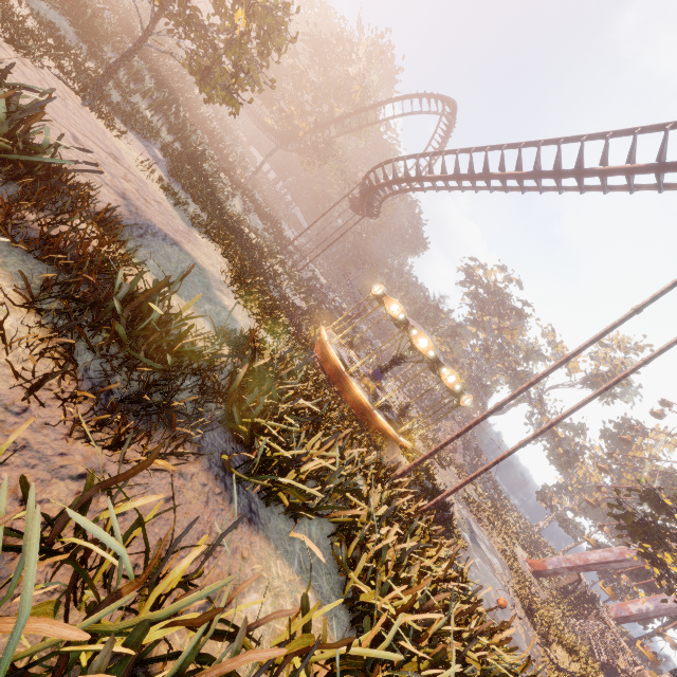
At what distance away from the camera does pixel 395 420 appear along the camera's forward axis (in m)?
17.8

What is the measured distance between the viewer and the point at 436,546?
23.1 ft

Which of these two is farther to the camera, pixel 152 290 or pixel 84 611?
pixel 152 290

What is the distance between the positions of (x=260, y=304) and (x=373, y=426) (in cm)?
813

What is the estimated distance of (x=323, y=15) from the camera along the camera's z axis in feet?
195

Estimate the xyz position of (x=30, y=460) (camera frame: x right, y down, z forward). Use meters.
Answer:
(-2.40, 0.95, 2.64)

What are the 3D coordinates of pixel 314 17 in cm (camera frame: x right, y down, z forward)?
(-427, -5762, 6075)

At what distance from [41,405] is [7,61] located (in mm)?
8710

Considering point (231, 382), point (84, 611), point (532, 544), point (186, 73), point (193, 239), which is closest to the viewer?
point (84, 611)

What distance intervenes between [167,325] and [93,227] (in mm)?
2479

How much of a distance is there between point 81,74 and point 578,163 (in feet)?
59.2

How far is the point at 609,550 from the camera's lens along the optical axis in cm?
3338

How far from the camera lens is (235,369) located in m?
5.35

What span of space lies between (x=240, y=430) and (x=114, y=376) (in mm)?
1760

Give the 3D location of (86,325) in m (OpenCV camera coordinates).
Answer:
(-2.83, -0.15, 3.80)

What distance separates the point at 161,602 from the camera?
2.52 meters

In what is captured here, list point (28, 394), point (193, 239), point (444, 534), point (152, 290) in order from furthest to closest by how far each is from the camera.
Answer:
point (444, 534) > point (193, 239) > point (152, 290) > point (28, 394)

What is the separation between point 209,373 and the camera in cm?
554

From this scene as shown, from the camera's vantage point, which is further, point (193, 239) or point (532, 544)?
point (532, 544)

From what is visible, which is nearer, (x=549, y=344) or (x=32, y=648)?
(x=32, y=648)

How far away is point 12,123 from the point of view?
4.43 metres

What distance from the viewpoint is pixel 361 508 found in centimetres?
646

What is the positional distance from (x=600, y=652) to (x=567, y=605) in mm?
3482
